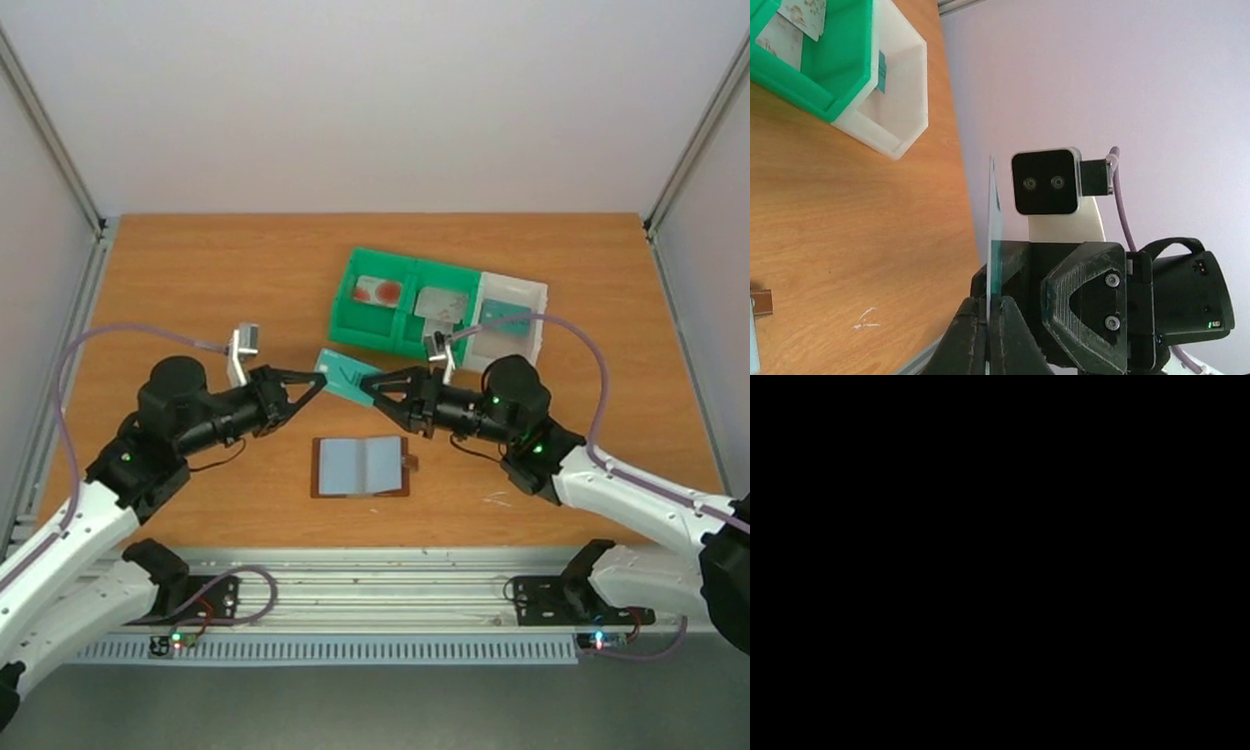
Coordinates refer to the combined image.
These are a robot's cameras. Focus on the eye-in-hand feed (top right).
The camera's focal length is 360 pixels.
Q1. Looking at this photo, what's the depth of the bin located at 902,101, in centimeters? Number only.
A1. 50.3

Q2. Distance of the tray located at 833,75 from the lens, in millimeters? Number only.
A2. 387

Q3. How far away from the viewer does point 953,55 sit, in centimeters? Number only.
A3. 84.5

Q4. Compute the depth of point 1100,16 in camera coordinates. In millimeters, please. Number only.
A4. 752

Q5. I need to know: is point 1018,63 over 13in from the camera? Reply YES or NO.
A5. YES

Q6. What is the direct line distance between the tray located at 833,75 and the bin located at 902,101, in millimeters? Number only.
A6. 124

